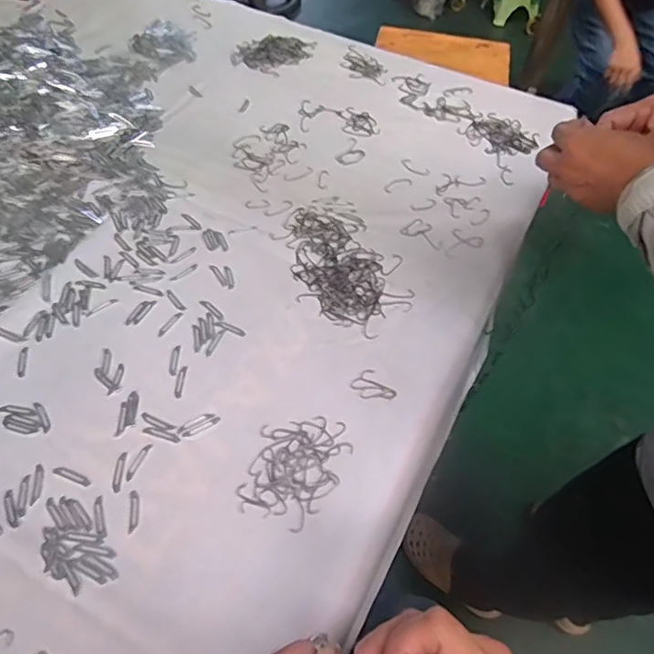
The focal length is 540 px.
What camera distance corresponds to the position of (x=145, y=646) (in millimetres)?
367

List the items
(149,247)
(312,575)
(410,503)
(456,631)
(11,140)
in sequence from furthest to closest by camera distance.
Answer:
(11,140), (149,247), (410,503), (312,575), (456,631)

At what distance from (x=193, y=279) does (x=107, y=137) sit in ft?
0.863

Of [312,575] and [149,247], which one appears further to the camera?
[149,247]

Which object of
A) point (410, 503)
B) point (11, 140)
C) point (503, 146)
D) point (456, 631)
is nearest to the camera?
point (456, 631)

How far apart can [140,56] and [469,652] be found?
86.9cm

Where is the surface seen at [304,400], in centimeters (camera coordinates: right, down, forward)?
(-2.0, 6.6, 48.7)

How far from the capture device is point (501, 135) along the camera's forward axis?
738 millimetres

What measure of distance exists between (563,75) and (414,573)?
5.273 feet

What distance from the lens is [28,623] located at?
37.1 centimetres

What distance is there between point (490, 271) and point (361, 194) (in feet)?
0.596

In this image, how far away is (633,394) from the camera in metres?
1.407

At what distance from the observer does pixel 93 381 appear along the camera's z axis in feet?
1.602

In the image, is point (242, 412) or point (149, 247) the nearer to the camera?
point (242, 412)

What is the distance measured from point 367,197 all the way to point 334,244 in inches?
3.71

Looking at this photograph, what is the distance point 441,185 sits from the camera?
2.200 feet

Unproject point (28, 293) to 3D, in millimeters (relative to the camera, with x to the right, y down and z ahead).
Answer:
(-301, -34, 539)

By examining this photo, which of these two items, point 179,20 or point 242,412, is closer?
point 242,412

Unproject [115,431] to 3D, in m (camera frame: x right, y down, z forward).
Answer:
(-0.182, 0.089, 0.458)

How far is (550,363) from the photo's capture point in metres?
1.462

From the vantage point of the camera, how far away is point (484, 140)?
0.728 m

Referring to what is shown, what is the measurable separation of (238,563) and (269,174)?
453mm

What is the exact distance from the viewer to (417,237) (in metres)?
0.614
